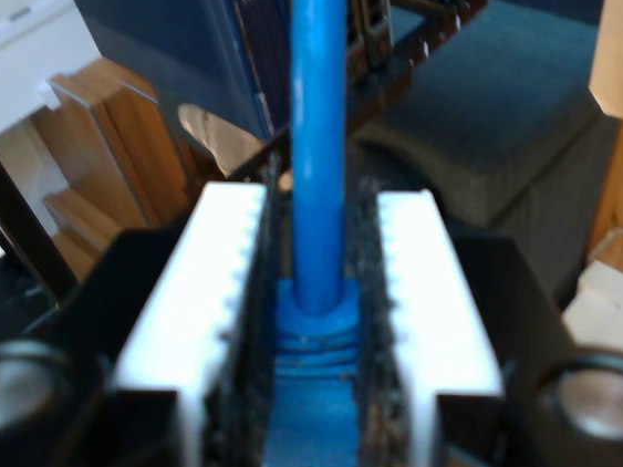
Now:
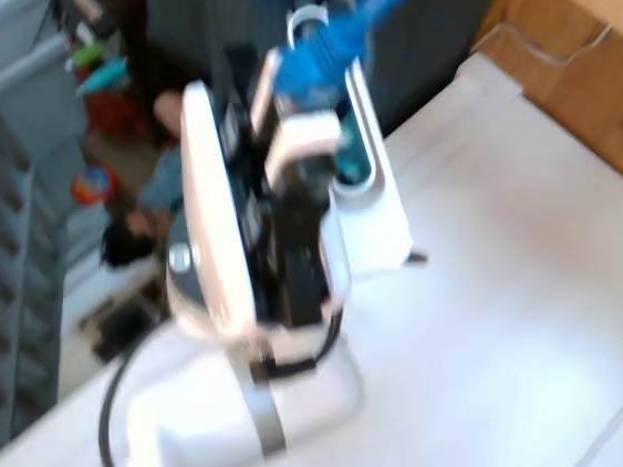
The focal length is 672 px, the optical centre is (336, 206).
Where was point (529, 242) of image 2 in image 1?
out of view
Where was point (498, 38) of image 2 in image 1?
[615, 244]
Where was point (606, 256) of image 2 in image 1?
out of view
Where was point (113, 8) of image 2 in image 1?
hidden
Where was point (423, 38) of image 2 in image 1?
[534, 266]
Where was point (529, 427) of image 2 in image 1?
out of view
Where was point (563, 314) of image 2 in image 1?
out of view
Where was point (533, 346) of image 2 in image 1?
out of view
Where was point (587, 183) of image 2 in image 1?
out of view
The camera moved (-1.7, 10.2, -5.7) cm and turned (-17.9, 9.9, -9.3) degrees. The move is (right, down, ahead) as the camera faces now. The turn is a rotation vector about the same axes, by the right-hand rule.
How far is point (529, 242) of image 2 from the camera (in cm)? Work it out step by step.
In image 1: out of view, so can't triangulate
Depth by eye ≈ 174.7 cm
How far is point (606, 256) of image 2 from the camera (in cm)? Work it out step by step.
In image 1: out of view, so can't triangulate
Depth by eye ≈ 177.3 cm
